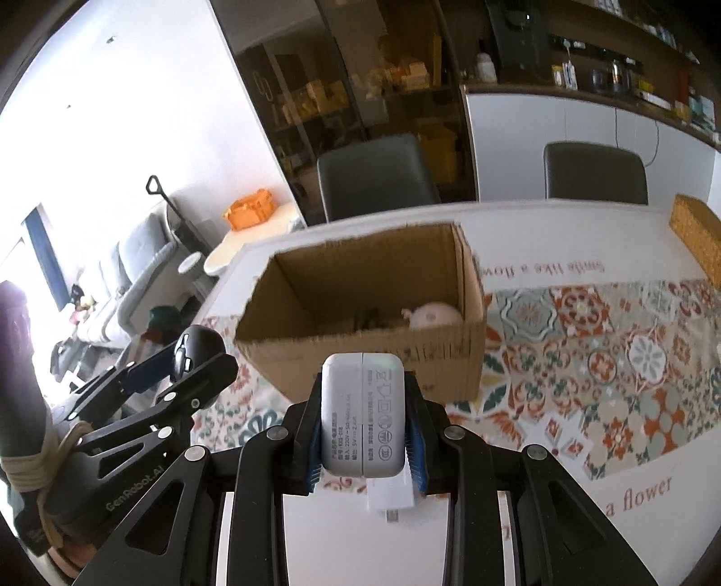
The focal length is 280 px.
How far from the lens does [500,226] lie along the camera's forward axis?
1.638 ft

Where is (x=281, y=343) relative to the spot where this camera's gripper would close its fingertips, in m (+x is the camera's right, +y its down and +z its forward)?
(-0.072, -0.008, 0.100)

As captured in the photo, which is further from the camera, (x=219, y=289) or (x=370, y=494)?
(x=219, y=289)

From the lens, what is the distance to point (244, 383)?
40.9 centimetres

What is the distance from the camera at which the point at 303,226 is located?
4.691ft

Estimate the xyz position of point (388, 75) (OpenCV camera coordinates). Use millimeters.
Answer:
(98, -960, 832)

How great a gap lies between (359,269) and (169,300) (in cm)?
198.1

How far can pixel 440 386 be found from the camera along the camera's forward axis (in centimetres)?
26.5

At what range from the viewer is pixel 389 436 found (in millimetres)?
79

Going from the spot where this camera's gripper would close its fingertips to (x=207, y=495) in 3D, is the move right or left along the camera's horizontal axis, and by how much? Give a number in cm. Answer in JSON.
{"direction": "left", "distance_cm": 4.1}

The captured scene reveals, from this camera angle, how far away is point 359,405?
0.273 ft

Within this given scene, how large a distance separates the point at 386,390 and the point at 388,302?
30.1 centimetres

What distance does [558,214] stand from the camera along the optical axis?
1.565 feet

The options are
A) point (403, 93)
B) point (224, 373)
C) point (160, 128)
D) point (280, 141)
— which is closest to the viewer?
point (224, 373)

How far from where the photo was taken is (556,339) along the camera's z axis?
12.09 inches

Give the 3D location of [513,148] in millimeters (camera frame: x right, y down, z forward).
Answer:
(547, -595, 787)

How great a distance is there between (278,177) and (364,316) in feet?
4.82

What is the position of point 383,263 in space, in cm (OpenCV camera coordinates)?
(2.3, -5.8, 33.5)

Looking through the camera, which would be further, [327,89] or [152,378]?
[327,89]

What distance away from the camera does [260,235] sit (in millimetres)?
1395

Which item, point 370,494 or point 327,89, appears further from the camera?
point 327,89

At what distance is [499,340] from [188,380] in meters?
0.35

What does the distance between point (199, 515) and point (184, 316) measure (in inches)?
90.71

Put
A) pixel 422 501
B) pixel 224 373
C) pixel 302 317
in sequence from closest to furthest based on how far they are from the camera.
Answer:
1. pixel 224 373
2. pixel 422 501
3. pixel 302 317

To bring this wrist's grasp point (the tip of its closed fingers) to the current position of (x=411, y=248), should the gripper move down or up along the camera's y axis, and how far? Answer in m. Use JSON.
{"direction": "up", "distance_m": 0.108}

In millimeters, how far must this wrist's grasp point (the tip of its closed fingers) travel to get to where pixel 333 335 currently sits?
289

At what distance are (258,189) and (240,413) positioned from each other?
5.250ft
